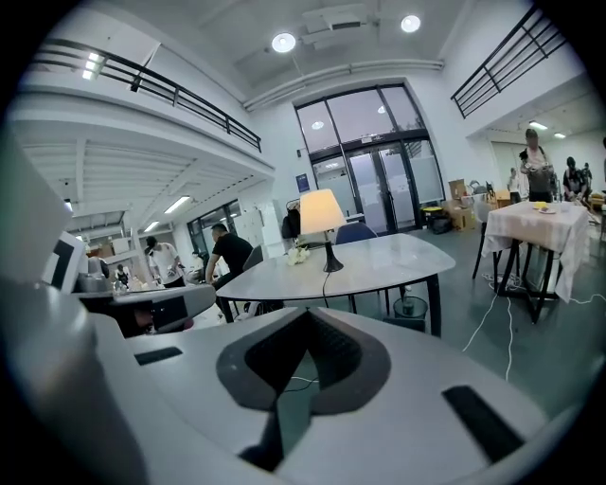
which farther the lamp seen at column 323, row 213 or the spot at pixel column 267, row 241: spot at pixel column 267, row 241
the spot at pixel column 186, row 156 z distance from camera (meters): 1.9
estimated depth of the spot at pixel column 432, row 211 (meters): 2.9
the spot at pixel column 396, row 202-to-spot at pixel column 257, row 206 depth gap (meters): 0.6
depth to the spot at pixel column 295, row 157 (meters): 3.6
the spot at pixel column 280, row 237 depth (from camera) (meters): 3.7
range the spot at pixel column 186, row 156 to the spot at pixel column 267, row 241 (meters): 2.7
